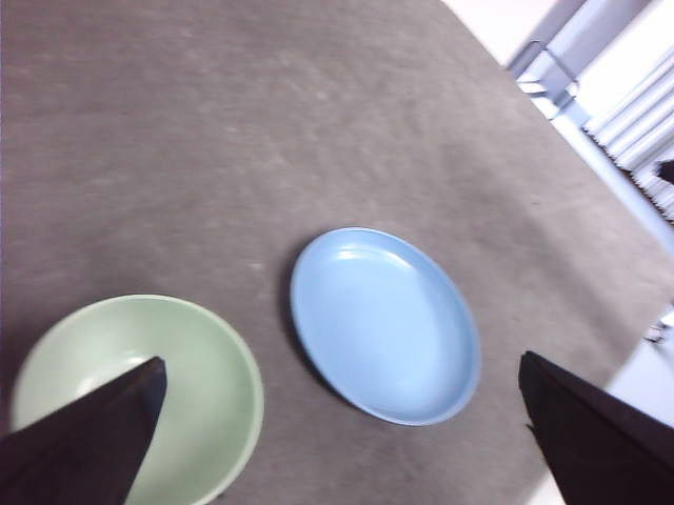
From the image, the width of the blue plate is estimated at 203 millimetres.
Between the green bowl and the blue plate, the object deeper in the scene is the blue plate.
